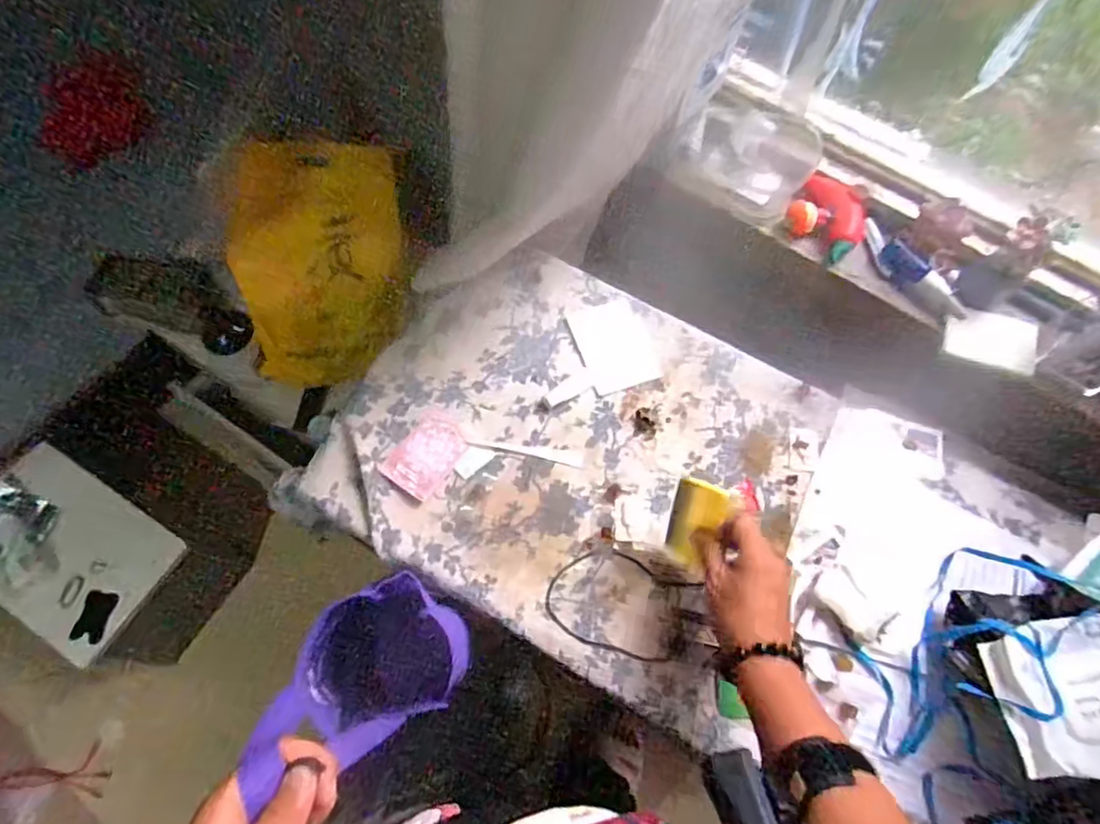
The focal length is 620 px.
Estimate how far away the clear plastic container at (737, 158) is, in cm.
73.0
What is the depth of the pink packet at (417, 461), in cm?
65.1
